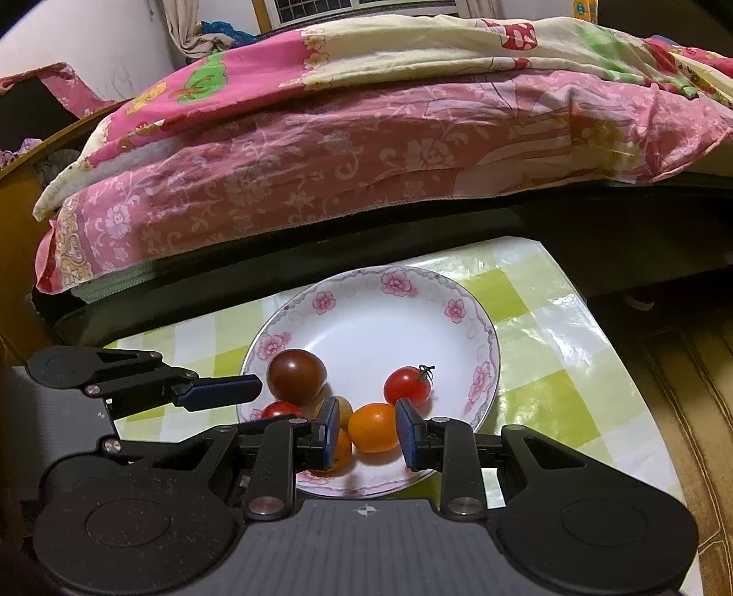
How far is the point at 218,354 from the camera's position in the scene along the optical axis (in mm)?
306

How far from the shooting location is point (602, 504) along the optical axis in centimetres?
4.8

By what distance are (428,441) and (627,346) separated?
632 millimetres

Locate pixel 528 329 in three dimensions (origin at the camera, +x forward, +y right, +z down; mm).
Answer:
(242, 124, 5)

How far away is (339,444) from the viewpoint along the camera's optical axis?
188mm

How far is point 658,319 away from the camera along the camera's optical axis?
521 millimetres

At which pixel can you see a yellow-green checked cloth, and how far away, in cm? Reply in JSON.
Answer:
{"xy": [541, 366], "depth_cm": 22.0}

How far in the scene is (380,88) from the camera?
259 mm

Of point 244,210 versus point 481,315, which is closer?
point 481,315

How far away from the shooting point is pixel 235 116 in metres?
0.271

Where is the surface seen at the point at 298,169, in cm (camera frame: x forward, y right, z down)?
(27.3, -6.2, -13.6)

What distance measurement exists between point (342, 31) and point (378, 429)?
37.8 cm

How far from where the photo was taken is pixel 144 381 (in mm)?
149

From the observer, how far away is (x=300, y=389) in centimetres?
21.9

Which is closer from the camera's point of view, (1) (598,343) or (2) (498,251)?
(1) (598,343)

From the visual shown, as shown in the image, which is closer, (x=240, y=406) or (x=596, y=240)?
(x=240, y=406)

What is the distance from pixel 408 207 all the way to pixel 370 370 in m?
0.163

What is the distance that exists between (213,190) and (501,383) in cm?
29.6
